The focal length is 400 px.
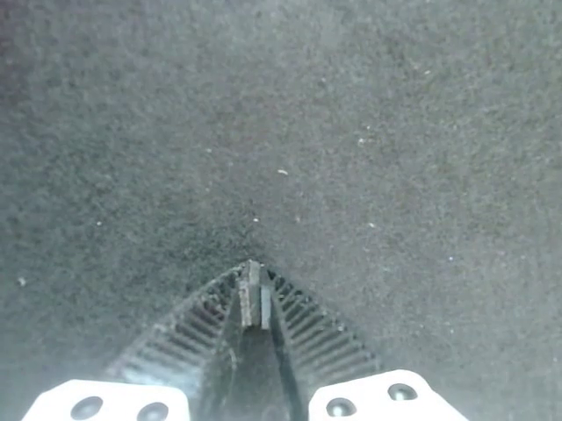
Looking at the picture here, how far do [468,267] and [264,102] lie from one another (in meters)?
0.083

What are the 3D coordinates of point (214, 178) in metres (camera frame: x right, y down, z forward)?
(-0.019, -0.008, 0.123)

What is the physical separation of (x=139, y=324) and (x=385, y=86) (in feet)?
0.355

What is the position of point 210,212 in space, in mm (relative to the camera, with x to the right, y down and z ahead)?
(-21, 2, 125)

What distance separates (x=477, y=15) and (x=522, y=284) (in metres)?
0.084

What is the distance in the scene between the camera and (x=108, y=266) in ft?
0.417

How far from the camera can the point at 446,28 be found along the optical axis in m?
0.115

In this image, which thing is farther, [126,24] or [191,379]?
[126,24]

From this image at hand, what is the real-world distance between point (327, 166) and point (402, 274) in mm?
43

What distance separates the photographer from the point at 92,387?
7.5 cm

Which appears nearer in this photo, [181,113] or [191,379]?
[191,379]

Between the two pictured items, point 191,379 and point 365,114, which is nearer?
point 191,379

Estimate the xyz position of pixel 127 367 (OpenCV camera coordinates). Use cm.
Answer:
(-3.1, 3.4, 8.4)

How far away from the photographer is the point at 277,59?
118mm

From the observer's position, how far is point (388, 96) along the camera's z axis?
0.391 ft

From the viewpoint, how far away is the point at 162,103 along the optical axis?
0.391ft

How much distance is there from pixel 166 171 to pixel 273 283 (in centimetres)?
4.7

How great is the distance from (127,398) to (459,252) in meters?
0.103

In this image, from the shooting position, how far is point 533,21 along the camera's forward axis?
11.5 cm

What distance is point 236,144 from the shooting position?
0.398 feet

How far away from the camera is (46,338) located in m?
0.129
